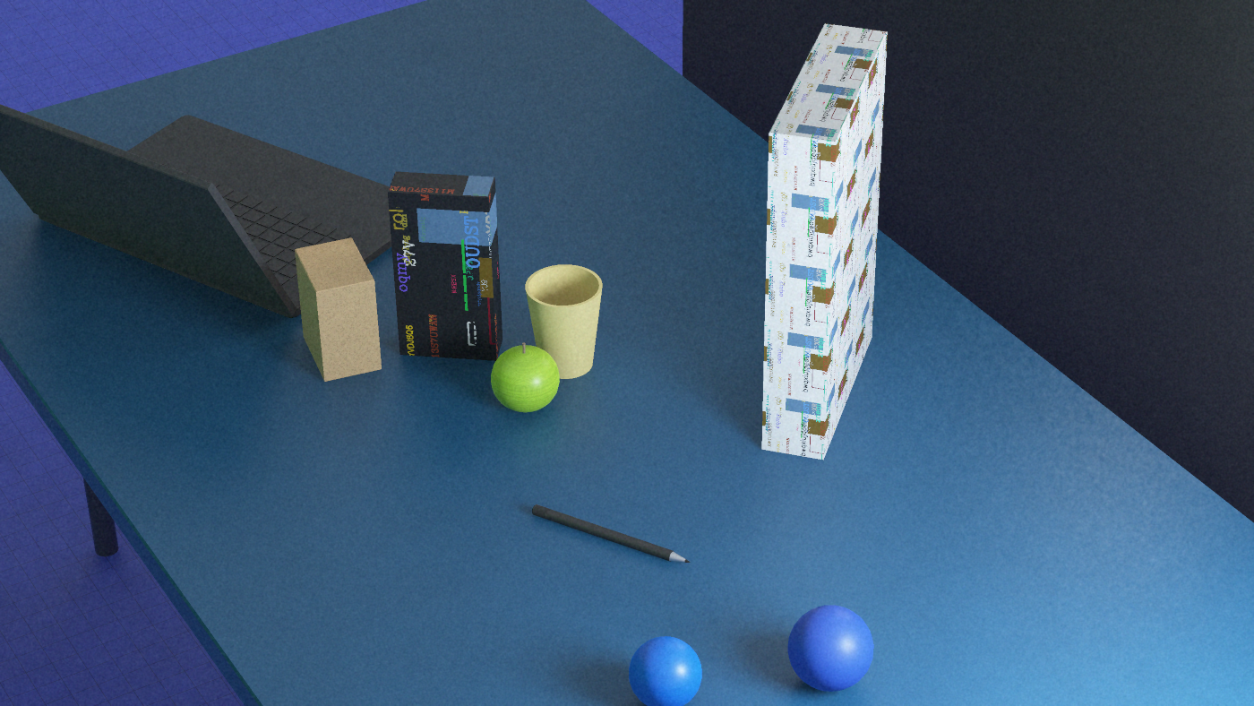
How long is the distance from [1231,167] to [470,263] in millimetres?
703

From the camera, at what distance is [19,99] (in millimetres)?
4053

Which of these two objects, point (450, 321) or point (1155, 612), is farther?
point (450, 321)

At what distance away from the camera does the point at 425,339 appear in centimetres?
241.4

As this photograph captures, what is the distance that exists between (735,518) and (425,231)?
0.388 m

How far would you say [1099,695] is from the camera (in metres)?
2.041

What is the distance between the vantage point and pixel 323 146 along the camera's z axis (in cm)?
274.0

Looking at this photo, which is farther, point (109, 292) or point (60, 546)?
point (60, 546)

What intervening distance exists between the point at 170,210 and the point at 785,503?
632 mm

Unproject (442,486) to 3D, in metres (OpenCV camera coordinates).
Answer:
(-0.160, 0.115, 2.267)

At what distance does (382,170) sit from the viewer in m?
2.698

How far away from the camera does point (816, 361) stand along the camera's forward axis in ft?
7.324

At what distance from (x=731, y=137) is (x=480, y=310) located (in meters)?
0.471

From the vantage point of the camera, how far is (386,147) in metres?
2.736

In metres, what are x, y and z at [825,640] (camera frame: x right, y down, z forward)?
(0.152, 0.220, 2.009)

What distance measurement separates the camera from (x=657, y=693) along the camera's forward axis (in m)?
2.001

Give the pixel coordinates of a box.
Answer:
(821,238)

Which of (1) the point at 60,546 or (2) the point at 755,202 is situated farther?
(1) the point at 60,546
